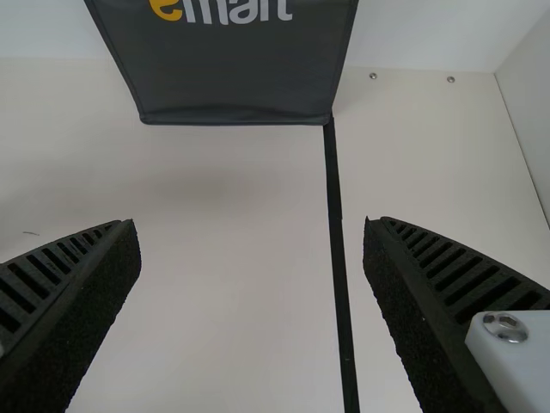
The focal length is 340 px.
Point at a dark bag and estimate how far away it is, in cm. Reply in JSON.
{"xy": [201, 62], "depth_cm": 41.5}
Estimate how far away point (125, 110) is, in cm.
53.5
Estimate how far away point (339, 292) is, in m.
0.43
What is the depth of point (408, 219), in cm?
47.5
